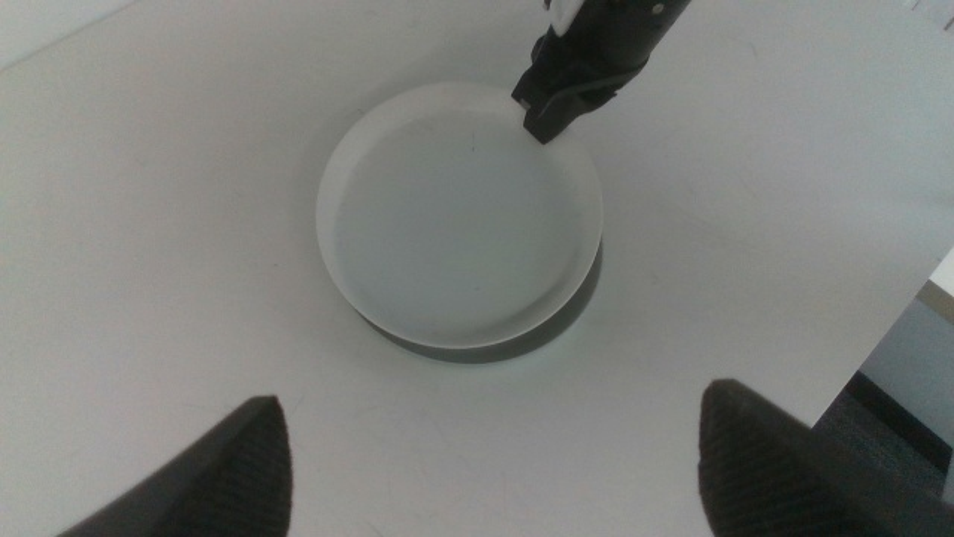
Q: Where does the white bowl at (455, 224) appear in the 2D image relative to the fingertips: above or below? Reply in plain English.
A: The white bowl at (455, 224) appears above the fingertips in the 2D image.
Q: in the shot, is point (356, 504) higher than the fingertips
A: No.
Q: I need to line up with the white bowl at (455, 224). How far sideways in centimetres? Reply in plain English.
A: I need to move sideways to line up with the white bowl at (455, 224), and the move is 1.9cm left.
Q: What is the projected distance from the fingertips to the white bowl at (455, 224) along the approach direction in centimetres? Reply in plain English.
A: In the pointing direction, the distance still to close between the jaws and the white bowl at (455, 224) is 37.8cm.
